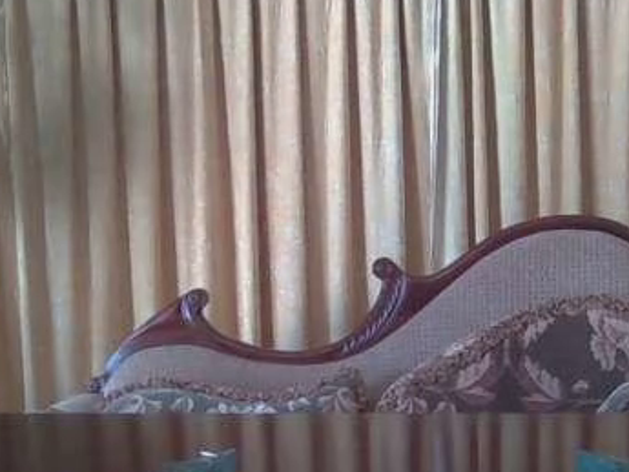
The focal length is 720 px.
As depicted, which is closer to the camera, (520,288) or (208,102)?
(520,288)

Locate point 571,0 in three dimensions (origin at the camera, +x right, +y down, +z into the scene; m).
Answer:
(0.900, -0.820, 2.495)

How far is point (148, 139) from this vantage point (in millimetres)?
2727

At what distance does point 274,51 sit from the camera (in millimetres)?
2642

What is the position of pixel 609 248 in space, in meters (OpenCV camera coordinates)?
(0.807, 0.034, 1.892)

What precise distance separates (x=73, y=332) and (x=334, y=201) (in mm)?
1125

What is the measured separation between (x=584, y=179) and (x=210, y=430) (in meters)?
2.036

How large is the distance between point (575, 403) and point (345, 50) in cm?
151.9

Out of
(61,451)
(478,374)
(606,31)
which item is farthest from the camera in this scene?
(606,31)

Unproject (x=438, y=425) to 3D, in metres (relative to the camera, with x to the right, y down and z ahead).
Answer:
(0.137, 0.210, 0.768)

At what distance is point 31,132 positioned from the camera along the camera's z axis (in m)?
2.792

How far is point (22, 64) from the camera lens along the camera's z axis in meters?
2.799

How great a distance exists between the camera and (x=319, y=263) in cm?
260.9

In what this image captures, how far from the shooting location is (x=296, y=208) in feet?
8.510

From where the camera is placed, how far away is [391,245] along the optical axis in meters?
2.512

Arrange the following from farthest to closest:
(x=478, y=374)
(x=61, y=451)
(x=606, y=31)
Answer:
(x=606, y=31), (x=478, y=374), (x=61, y=451)

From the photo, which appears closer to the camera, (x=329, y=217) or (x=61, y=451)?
(x=61, y=451)

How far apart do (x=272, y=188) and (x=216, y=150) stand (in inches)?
10.03

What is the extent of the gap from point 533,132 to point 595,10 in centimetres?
47.0

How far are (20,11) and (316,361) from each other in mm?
1785

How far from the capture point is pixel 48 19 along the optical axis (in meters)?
2.784

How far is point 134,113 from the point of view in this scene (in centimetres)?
273.5
